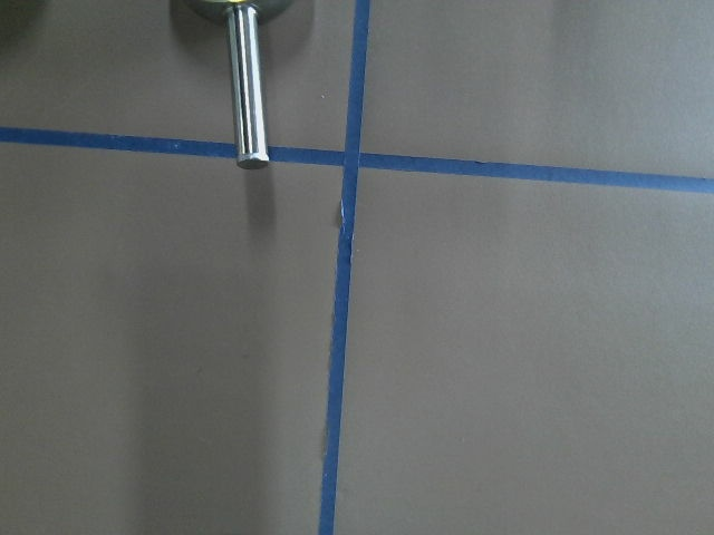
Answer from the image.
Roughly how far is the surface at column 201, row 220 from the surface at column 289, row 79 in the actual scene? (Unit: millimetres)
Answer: I'd say 113 millimetres.
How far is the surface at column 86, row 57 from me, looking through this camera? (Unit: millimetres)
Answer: I'd say 347 millimetres.
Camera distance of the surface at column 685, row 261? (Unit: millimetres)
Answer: The depth is 362 millimetres.
